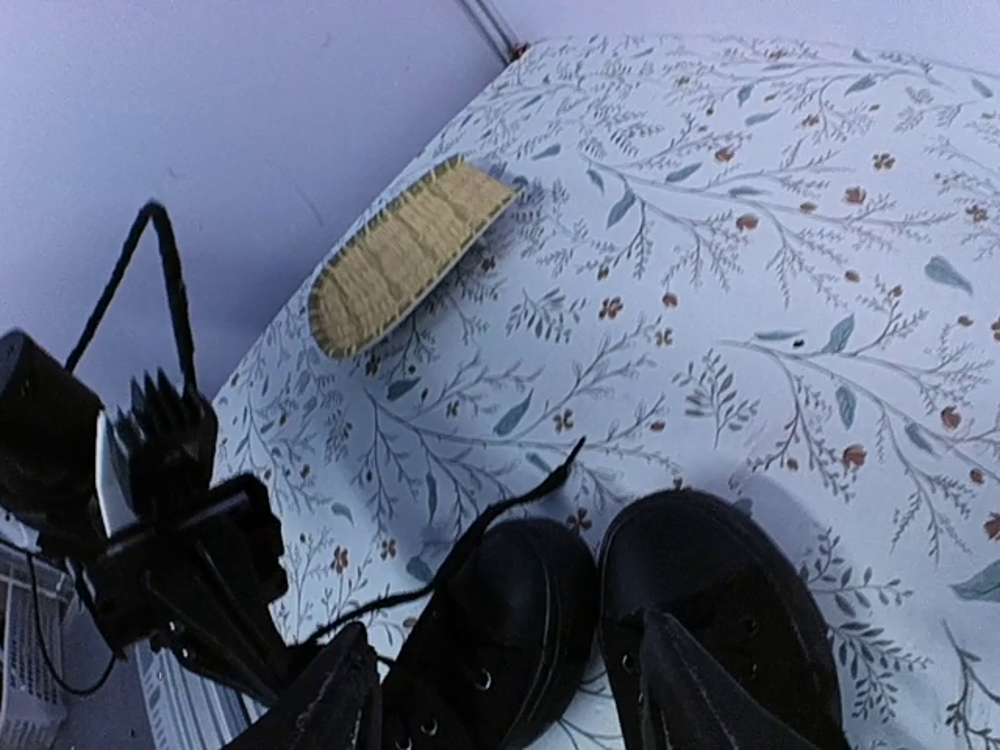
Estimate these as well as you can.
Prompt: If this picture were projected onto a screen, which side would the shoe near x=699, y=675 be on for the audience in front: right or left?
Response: right

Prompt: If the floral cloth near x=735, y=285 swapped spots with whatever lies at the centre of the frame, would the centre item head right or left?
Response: right

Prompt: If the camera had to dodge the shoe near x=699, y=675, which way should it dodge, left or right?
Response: left

